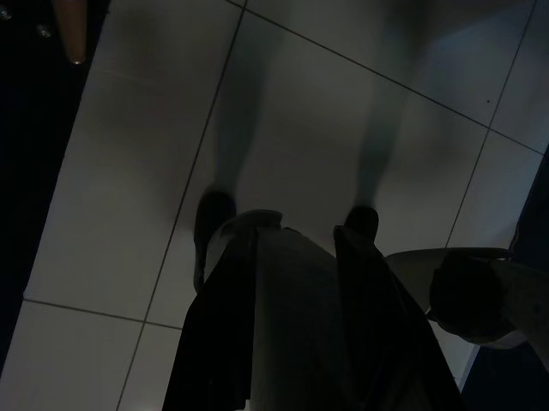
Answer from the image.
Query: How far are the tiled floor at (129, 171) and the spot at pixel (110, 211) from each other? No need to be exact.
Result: 69 mm
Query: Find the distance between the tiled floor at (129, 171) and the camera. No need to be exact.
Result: 542 mm
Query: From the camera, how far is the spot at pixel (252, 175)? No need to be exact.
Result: 596 mm
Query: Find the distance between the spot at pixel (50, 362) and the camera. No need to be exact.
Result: 555 mm
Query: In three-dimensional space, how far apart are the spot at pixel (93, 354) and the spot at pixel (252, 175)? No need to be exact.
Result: 395 mm
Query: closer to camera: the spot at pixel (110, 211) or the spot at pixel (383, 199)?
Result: The spot at pixel (110, 211)
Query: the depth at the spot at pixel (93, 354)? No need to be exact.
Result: 570 mm
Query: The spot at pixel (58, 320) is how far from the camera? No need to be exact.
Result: 549 mm
